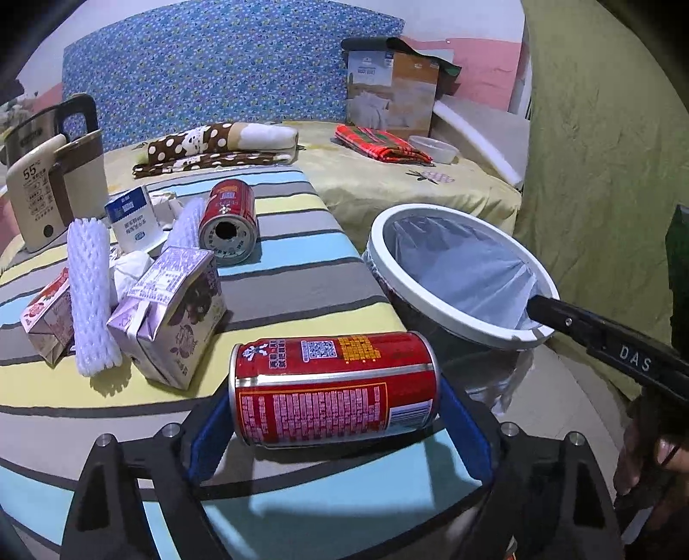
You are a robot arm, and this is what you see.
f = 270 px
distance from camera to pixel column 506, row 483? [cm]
4.7
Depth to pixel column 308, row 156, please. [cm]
72.8
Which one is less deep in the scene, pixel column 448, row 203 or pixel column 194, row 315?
pixel column 194, row 315
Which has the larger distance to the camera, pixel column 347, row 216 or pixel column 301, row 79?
pixel column 301, row 79
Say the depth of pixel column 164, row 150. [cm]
54.0
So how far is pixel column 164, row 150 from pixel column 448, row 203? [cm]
84.1
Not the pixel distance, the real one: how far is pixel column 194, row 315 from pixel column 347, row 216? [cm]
51.9
